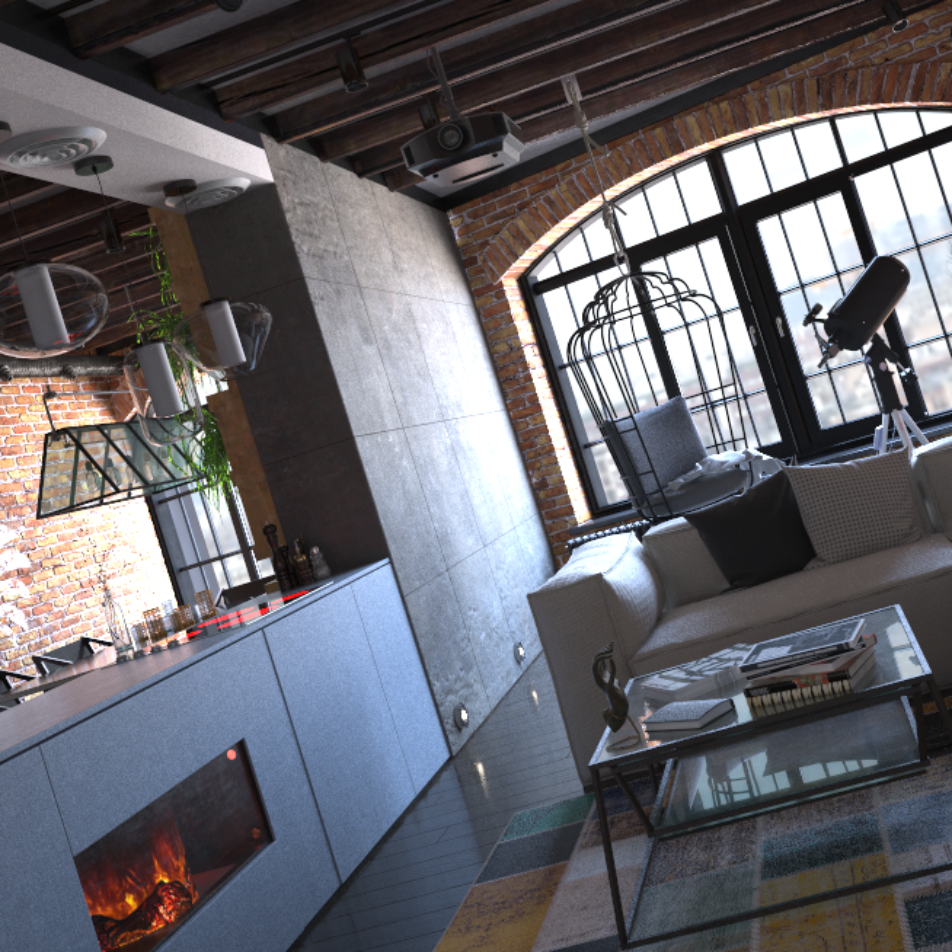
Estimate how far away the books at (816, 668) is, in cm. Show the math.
Opposite edges: (755, 685), (876, 639)
Real span ~ 29.2 cm
Span in pixels = sqrt((876 - 755)**2 + (685 - 639)**2) = 129 px
Focal length ~ 1290 px
Depth = focal length * real span / span in pixels = 1290 * 29.2 / 129 = 292.0 cm
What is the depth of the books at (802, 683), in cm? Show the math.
Opposite edges: (748, 702), (876, 665)
Real span ~ 30.0 cm
Span in pixels = sqrt((876 - 748)**2 + (702 - 665)**2) = 133 px
Depth = focal length * real span / span in pixels = 1290 * 30.0 / 133 = 291.0 cm
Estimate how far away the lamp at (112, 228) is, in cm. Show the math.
Opposite edges: (103, 209), (116, 253)
Real span ~ 21.0 cm
Span in pixels = sqrt((116 - 103)**2 + (253 - 209)**2) = 46 px
Depth = focal length * real span / span in pixels = 1290 * 21.0 / 46 = 588.9 cm
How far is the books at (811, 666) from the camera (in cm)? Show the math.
Opposite edges: (748, 681), (875, 639)
Real span ~ 30.0 cm
Span in pixels = sqrt((875 - 748)**2 + (681 - 639)**2) = 134 px
Depth = focal length * real span / span in pixels = 1290 * 30.0 / 134 = 288.8 cm
